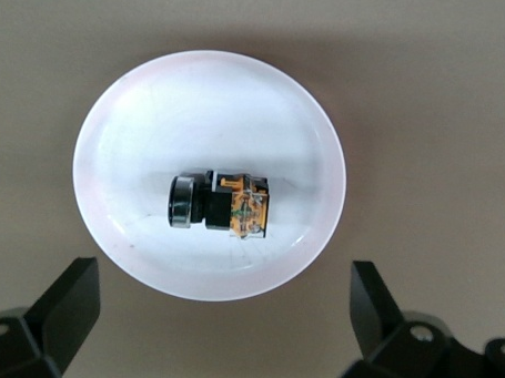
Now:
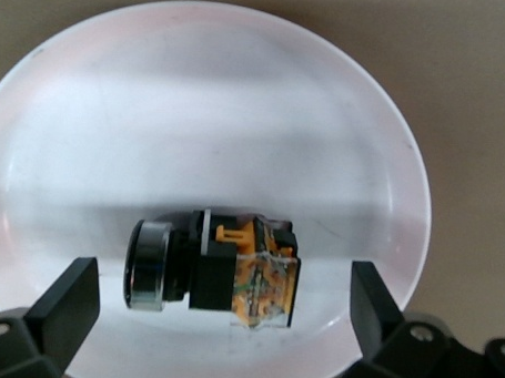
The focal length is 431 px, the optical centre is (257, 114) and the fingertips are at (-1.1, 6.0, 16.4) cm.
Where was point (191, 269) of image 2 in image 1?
[206, 202]
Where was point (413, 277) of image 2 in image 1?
[336, 208]
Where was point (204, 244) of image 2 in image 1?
[214, 186]
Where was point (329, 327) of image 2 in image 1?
[291, 247]
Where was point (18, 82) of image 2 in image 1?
[107, 98]
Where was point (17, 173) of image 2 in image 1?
[102, 150]
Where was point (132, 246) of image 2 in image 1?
[172, 189]
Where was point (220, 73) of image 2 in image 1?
[222, 89]
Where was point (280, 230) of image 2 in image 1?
[259, 181]
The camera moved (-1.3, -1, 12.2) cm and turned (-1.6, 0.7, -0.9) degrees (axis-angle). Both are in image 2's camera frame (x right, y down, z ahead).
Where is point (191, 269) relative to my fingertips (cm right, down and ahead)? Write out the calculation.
Match in image 1: (206, 202)
Lens distortion: small
Corrected for the turn = (206, 202) rotated by (1.6, -0.7, 0.9) degrees = (200, 189)
Shift in y = 189 − 269 = -80 px
Pixels from centre = 189 − 114 = 75 px
Depth = (focal length × move down − pixels from centre × move ahead) / shift = (431 × (-1) − 75 × 12.2) / (-80) = (-431 − 915) / (-80) = -1346 / (-80) = 16.8 cm
Right of the camera = (x − centre x) × depth / focal length = (191 − 257) × 16.8 / 431 = -2.6 cm
Down from the camera = (y − centre y) × depth / focal length = (269 − 114) × 16.8 / 431 = 6.0 cm
Offset = (right, down, depth) − fingertips = (-2.6, 6.0, 16.8) − (-1.1, 6.0, 16.4) = (-1.5, 0.0, 0.4) cm
Would the fingertips close on that exact spot? maybe
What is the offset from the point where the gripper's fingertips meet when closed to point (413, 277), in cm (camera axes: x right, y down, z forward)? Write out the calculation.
Match in image 1: (336, 208)
Lens distortion: small
Corrected for the turn = (336, 208) rotated by (1.6, -0.7, 0.9) degrees = (329, 196)
Shift in x = 329 − 413 = -84 px
Pixels from centre = 329 − 257 = 72 px
Depth = (focal length × move right − pixels from centre × move ahead) / shift = (431 × (-1.3) − 72 × 12.2) / (-84) = (-560.3 − 878.4) / (-84) = -1438.7 / (-84) = 17.1 cm
Right of the camera = (x − centre x) × depth / focal length = (413 − 257) × 17.1 / 431 = 6.2 cm
Down from the camera = (y − centre y) × depth / focal length = (277 − 114) × 17.1 / 431 = 6.5 cm
Offset = (right, down, depth) − fingertips = (6.2, 6.5, 17.1) − (-1.1, 6.0, 16.4) = (7.3, 0.5, 0.7) cm
Would the fingertips close on that exact spot? no
